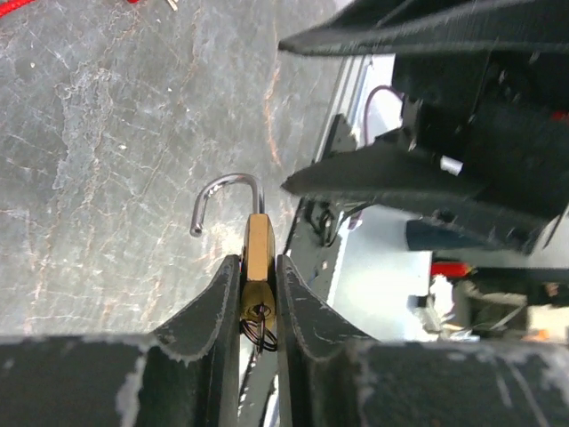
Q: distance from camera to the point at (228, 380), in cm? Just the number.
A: 7.7
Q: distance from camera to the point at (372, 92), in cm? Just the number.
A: 73.7
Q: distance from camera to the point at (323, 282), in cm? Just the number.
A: 51.6
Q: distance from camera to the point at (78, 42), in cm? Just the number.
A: 25.4
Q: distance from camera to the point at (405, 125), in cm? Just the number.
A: 23.0
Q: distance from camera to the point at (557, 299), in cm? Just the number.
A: 409.8
